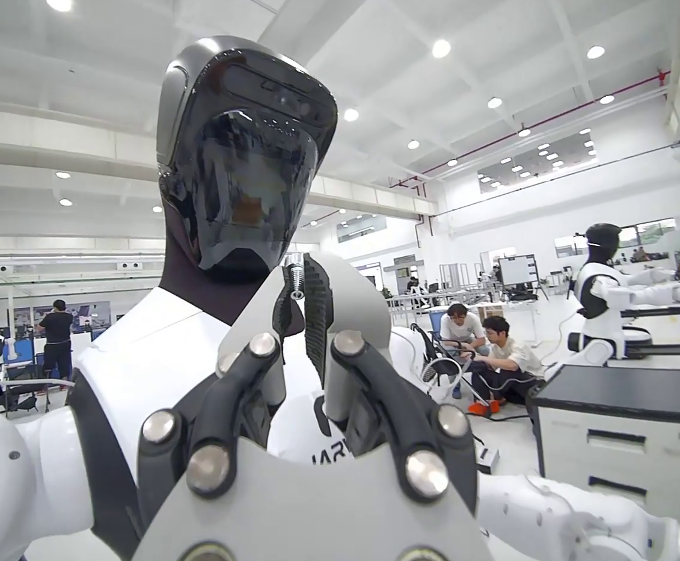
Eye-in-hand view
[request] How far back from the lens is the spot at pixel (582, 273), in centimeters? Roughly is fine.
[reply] 167 cm.
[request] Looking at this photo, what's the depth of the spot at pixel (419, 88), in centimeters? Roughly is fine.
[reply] That's 428 cm.
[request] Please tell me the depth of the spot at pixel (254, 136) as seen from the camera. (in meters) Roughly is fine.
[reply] Estimated at 0.24 m.
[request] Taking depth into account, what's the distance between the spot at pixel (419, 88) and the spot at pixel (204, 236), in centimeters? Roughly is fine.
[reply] Roughly 511 cm in a straight line.
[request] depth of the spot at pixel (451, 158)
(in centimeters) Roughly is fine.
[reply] The spot at pixel (451, 158) sits about 661 cm away.
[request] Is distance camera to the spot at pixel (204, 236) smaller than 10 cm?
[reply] no
